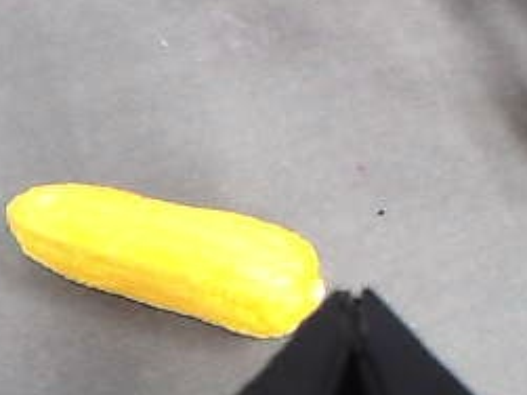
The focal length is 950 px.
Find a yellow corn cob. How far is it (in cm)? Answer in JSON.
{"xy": [232, 269], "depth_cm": 36.6}
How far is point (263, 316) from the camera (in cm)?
36.7
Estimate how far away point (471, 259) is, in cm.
42.1
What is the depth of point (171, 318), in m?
0.397
